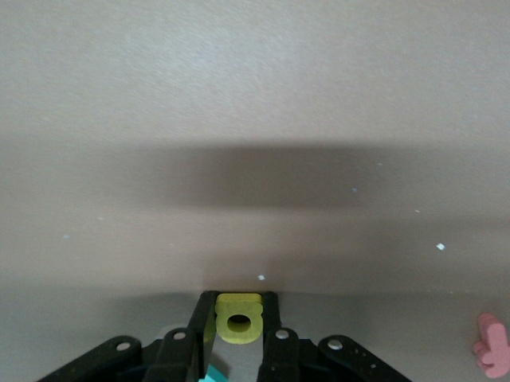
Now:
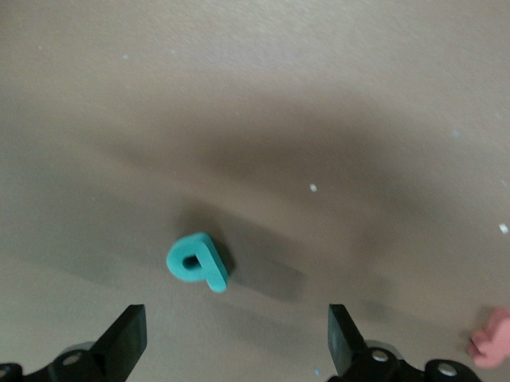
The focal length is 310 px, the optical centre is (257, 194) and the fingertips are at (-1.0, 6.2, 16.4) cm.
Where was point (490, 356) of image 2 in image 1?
[497, 365]
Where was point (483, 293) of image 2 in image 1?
[458, 307]
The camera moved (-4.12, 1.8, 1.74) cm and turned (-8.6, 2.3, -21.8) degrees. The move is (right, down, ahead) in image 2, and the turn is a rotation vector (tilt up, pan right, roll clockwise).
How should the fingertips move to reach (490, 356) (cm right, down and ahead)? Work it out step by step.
Match in image 1: (497, 365)
Lens distortion: small
Corrected for the turn = (497, 365) rotated by (8.6, -2.3, 21.8) degrees = (396, 371)
Shift in x = 396 − 490 = -94 px
Pixels from centre = 396 − 257 = 139 px
Depth = (focal length × move right − pixels from centre × move ahead) ÷ shift = (310 × (-4.12) − 139 × 1.74) ÷ (-94) = (-1277.2 − 241.86) ÷ (-94) = -1519.06 ÷ (-94) = 16.2 cm
Right of the camera ≈ 12.3 cm
Down from the camera ≈ 8.6 cm
From the fingertips = (right, down, depth) − fingertips = (12.3, 8.6, 16.2) − (-1.0, 6.2, 16.4) = (13.3, 2.4, -0.2) cm
Would the fingertips close on that exact spot? no
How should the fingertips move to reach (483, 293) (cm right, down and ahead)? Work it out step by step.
Match in image 1: (458, 307)
Lens distortion: small
Corrected for the turn = (458, 307) rotated by (8.6, -2.3, 21.8) degrees = (387, 314)
Shift in x = 387 − 483 = -96 px
Pixels from centre = 387 − 257 = 130 px
Depth = (focal length × move right − pixels from centre × move ahead) ÷ shift = (310 × (-4.12) − 130 × 1.74) ÷ (-96) = (-1277.2 − 226.2) ÷ (-96) = -1503.4 ÷ (-96) = 15.7 cm
Right of the camera ≈ 11.6 cm
Down from the camera ≈ 5.1 cm
From the fingertips = (right, down, depth) − fingertips = (11.6, 5.1, 15.7) − (-1.0, 6.2, 16.4) = (12.6, -1.1, -0.7) cm
Would the fingertips close on that exact spot? no
